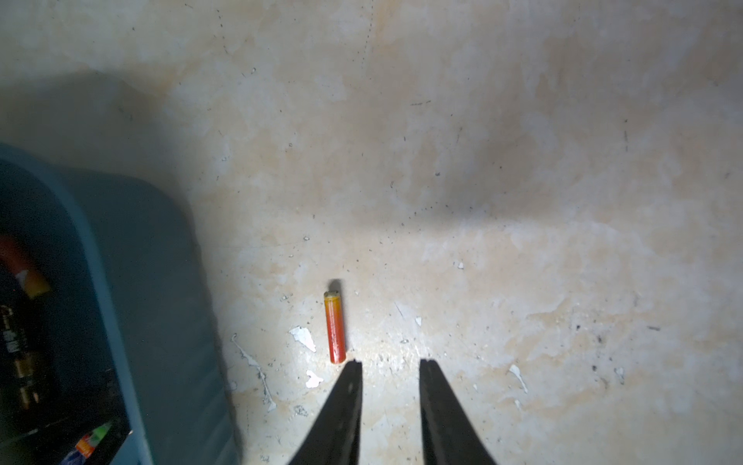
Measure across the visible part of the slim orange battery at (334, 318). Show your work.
Actual size ~ 4.4 cm
Opposite edges: (331, 290), (339, 363)
Size in pixels = sqrt((339 - 331)**2 + (363 - 290)**2) = 73 px
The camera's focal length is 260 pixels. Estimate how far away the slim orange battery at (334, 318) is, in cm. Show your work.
Depth = focal length * actual size / size in pixels = 260 * 4.4 / 73 = 15.7 cm
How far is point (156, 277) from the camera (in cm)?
13.2
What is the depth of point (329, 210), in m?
0.166
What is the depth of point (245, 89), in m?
0.161
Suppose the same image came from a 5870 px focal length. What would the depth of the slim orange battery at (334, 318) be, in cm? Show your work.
Depth = focal length * actual size / size in pixels = 5870 * 4.4 / 73 = 353.8 cm
